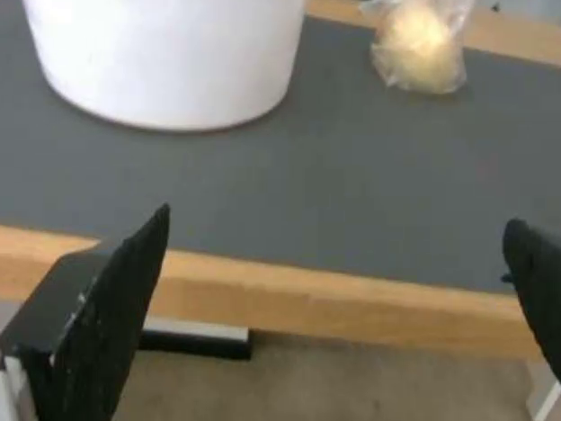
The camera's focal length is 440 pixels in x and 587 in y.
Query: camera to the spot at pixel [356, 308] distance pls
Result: ~23.0 cm
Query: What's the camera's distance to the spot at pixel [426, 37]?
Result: ~39.5 cm
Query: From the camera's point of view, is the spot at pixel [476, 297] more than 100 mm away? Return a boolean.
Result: True
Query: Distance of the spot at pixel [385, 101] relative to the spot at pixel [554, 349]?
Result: ~31.4 cm
